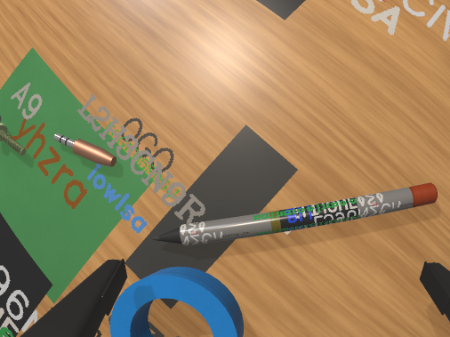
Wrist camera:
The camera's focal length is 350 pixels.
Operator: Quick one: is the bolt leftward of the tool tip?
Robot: yep
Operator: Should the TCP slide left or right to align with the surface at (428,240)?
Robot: right
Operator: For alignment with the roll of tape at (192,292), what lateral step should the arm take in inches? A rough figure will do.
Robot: 1 in left
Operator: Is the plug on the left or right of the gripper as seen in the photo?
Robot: left
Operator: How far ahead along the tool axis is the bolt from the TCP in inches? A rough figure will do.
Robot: 2 in
